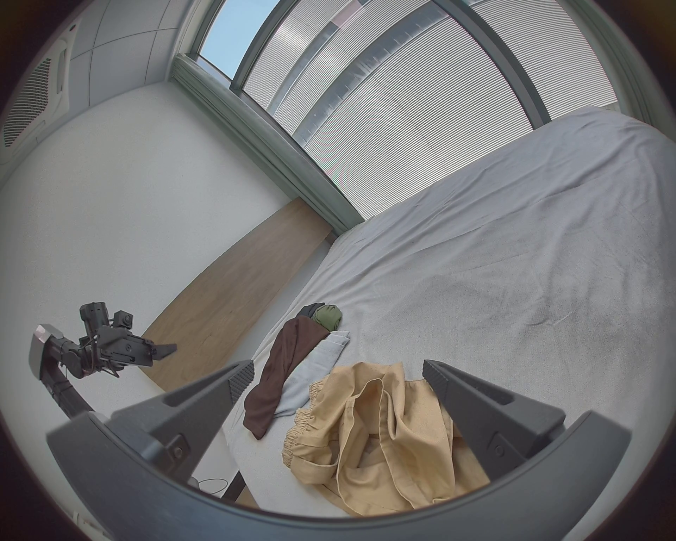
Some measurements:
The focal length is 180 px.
Depth estimate for point (337,397), please. No need to be exact. Use a full sentence. Answer: The z-distance from the camera to point (337,397) is 27 cm.
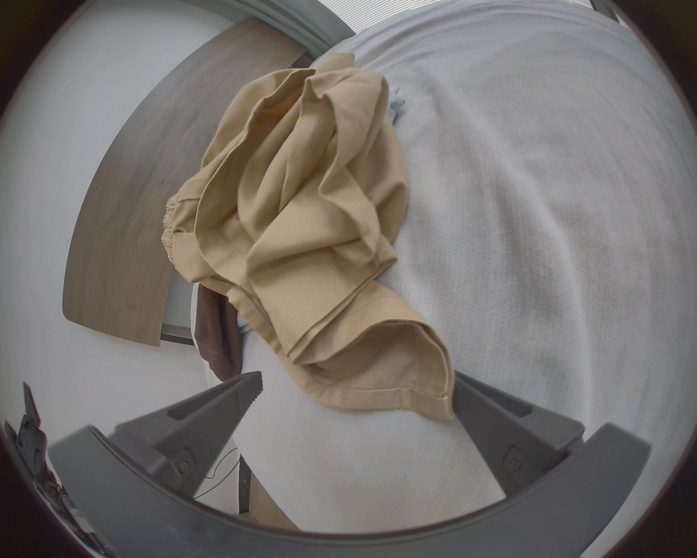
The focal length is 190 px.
Depth estimate for point (377,385), please. No need to be exact. Use a full sentence. Answer: The z-distance from the camera to point (377,385) is 9 cm.
